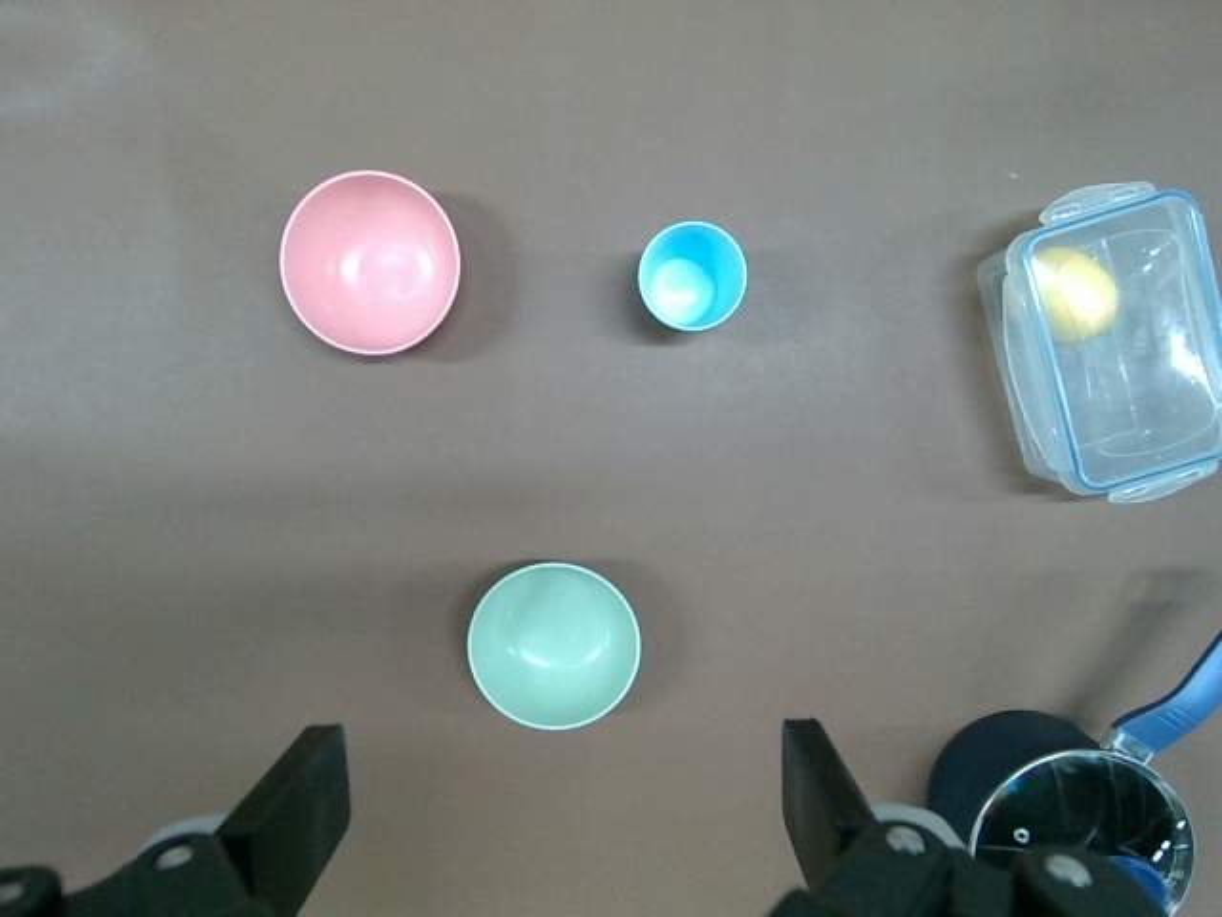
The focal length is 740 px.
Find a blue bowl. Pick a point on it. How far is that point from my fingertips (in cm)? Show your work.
Where the fingertips would meet: at (566, 730), depth: about 16.4 cm
Blue bowl: at (694, 266), depth: about 58.9 cm
Ahead = object depth - fingertip depth = 58.9 - 16.4 = 42.5 cm
Right of the fingertips: about 7.3 cm
Down from the fingertips: about -21.5 cm
Straight-line distance = sqrt(ahead^2 + right^2 + down^2) = sqrt(42.5^2 + 7.3^2 + (-21.5)^2) = 48.2 cm
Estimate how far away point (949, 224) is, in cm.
60.0
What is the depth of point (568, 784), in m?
0.642
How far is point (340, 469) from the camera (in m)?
0.615
